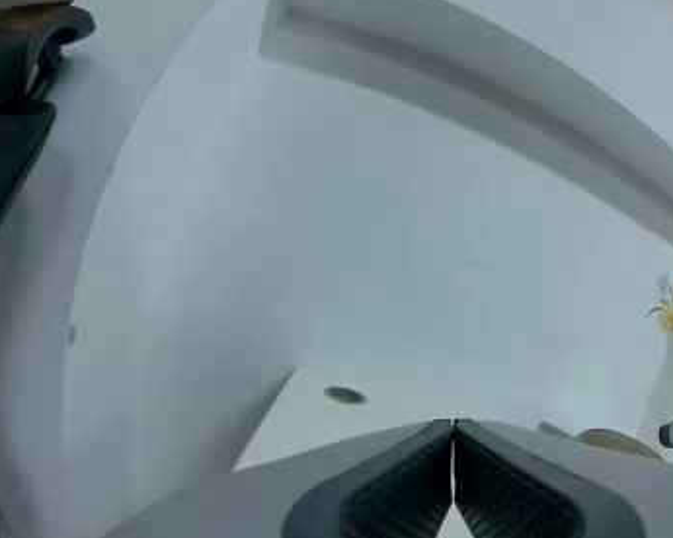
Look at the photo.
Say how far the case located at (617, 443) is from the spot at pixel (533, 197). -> Approximately 21.2 inches.
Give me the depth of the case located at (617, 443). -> About 8.5 inches from the camera.
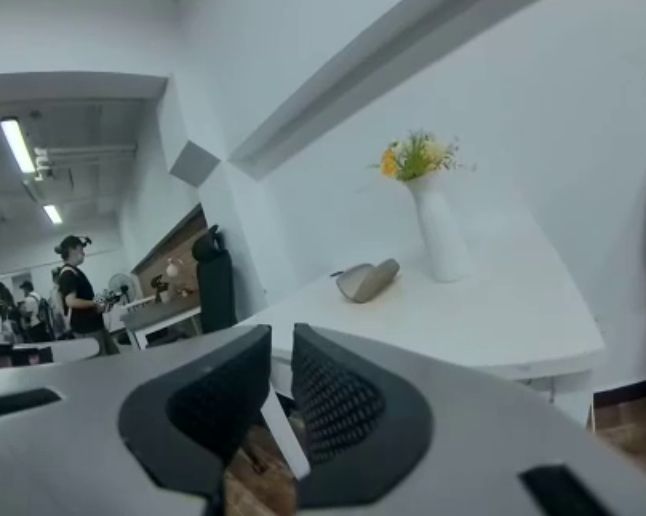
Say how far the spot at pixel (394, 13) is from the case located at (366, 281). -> Approximately 31.5 inches.
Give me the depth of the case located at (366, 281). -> About 23.7 inches from the camera.
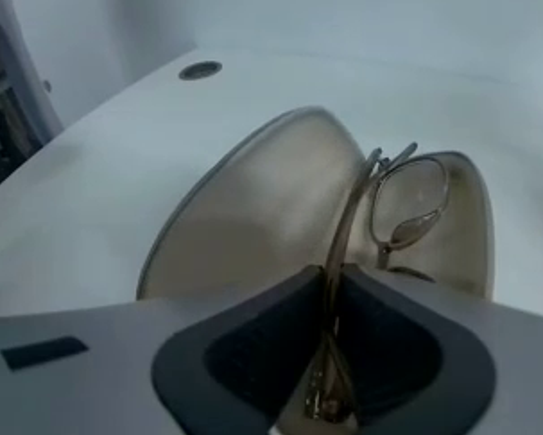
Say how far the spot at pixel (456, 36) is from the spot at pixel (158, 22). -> Approximately 21.4 inches.
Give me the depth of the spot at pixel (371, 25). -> About 11.3 inches from the camera.
